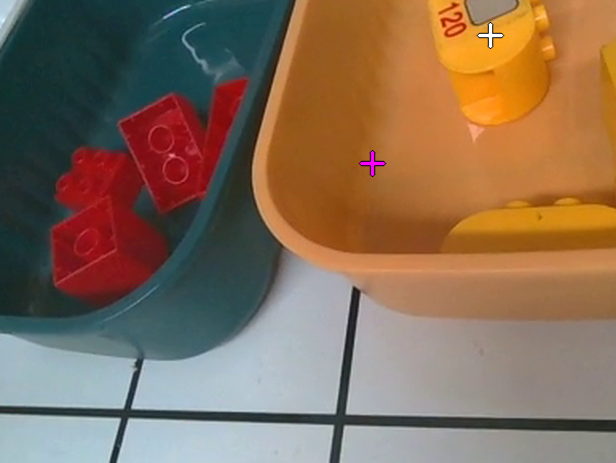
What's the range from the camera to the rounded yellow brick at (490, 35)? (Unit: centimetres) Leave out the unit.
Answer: 24.0
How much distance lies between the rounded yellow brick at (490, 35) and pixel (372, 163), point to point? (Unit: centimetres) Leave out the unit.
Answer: 6.9
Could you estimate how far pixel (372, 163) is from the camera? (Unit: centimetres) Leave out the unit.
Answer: 27.2
